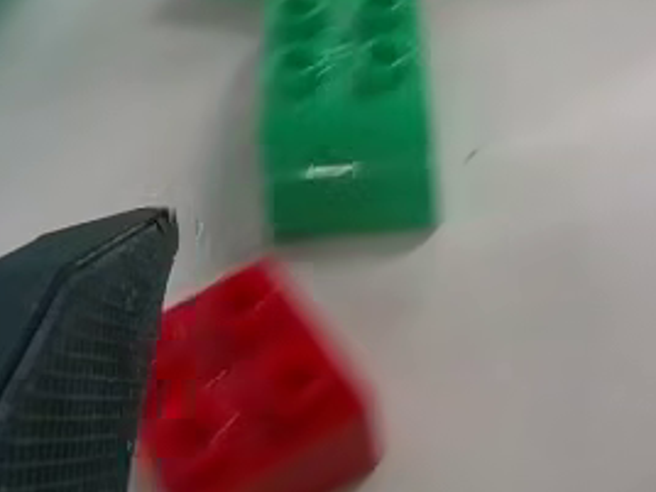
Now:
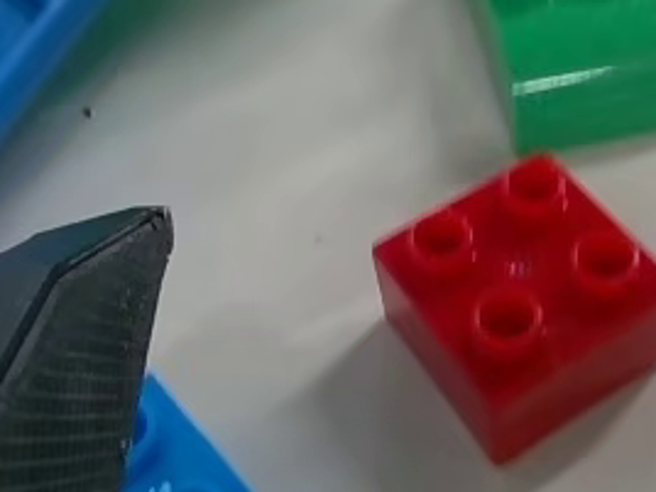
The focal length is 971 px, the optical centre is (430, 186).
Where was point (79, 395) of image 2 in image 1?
on the gripper
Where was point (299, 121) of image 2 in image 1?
[67, 212]
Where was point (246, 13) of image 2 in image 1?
[34, 98]
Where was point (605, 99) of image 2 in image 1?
[353, 197]
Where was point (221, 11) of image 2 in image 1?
[11, 95]
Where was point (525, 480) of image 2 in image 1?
out of view
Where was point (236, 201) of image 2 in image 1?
out of view
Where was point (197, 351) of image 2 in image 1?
out of view
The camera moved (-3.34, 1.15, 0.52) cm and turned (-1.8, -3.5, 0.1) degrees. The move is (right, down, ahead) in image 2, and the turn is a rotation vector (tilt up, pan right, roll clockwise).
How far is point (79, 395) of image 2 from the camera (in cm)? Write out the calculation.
Same point in image 1: it moves with the camera, so can't triangulate
Depth: about 7.7 cm
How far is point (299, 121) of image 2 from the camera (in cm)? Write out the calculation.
Same point in image 1: (67, 212)
Lens distortion: small
With the camera's turn undone = (67, 212) rotated by (1.8, 3.5, -0.1) degrees = (133, 182)
Disparity in x = 133 - 299 = -166 px
Pixels from centre = 133 - 430 = -297 px
Depth = (focal length * move right - pixels from centre * move ahead) / disparity = (971 * (-3.34) - (-297) * 0.52) / (-166) = (-3243.14 - (-154.44)) / (-166) = -3088.7 / (-166) = 18.6 cm
